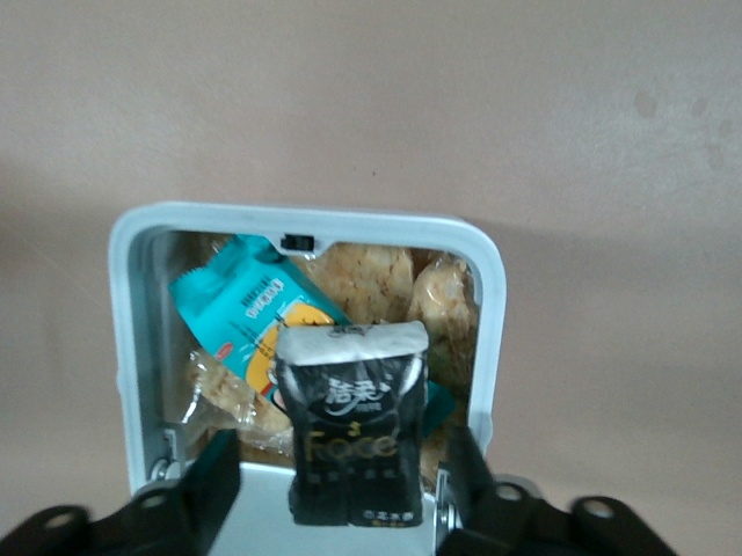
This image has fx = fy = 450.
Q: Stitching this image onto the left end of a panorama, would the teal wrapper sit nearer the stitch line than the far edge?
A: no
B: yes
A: A
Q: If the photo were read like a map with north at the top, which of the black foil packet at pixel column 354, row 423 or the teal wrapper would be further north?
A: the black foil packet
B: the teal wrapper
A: B
